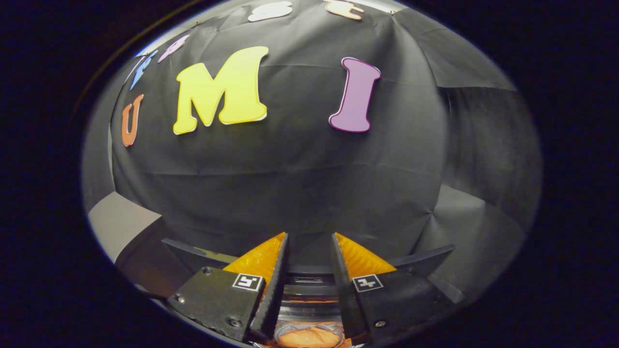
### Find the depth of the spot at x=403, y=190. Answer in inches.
Approx. 16.8 in.

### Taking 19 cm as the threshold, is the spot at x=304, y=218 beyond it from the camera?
Yes.

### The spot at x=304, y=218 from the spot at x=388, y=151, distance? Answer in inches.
Approx. 13.0 in.

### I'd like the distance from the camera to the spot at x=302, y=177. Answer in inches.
Approx. 15.8 in.

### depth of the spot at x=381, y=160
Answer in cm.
Approx. 39.6 cm.

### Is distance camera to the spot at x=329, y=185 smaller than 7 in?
No.

